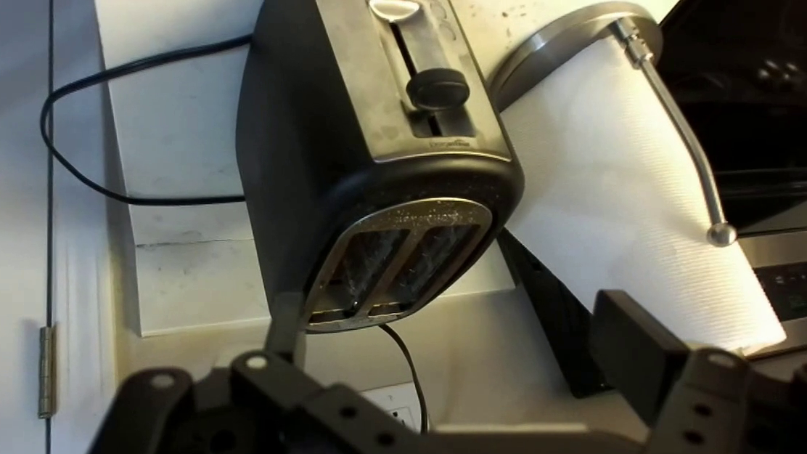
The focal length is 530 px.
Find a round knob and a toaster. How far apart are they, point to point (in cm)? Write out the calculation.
Round knob: pixel (437, 86), depth ≈ 28.7 cm
Toaster: pixel (382, 176), depth ≈ 28.3 cm
Gap across the image ≈ 5.8 cm
Depth gap = 28.7 − 28.3 = 0.4 cm
Distance = √(gap across the image² + depth gap²) = √(5.8² + 0.4²) = 5.8 cm
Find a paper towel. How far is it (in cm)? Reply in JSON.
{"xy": [612, 222], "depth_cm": 43.3}
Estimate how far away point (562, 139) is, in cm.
46.9
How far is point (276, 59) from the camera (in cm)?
34.2
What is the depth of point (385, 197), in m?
0.29
